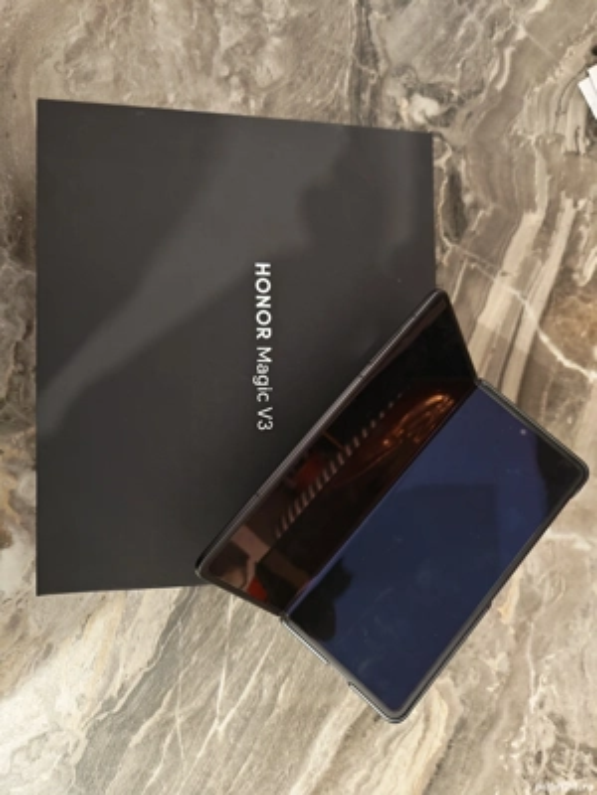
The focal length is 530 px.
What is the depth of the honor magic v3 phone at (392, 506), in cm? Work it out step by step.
Edge pixels: (444, 292), (199, 577)
Physical size parallel to the image plane ≈ 18.0 cm
Apparent size = √((444 − 199)² + (577 − 292)²) = 376 px
Distance from the camera = focal length × physical size ÷ apparent size = 530 × 18.0 ÷ 376 = 25.4 cm
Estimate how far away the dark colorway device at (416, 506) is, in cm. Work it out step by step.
Edge pixels: (446, 295), (204, 580)
Physical size parallel to the image plane ≈ 17.9 cm
Apparent size = √((446 − 204)² + (580 − 295)²) = 374 px
Distance from the camera = focal length × physical size ÷ apparent size = 530 × 17.9 ÷ 374 = 25.4 cm
